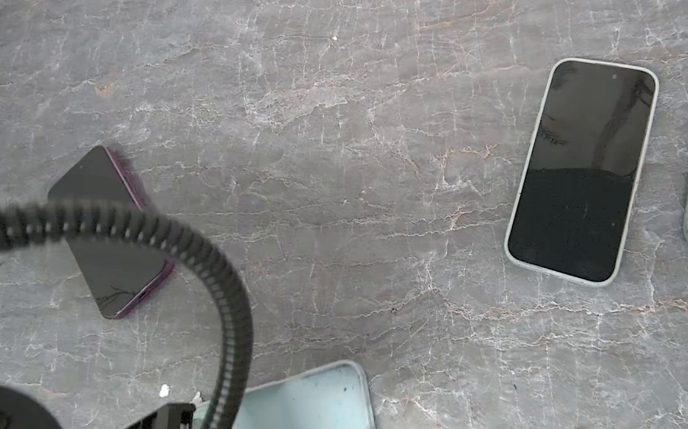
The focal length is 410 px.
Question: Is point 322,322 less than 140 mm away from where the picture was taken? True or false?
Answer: False

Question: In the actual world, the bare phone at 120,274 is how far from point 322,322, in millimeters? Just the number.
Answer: 185

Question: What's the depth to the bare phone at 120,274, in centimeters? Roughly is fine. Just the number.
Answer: 39

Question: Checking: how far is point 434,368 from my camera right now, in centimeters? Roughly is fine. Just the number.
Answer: 27

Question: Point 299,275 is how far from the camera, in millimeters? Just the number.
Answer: 332

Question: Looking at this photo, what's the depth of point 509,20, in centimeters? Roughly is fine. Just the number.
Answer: 32

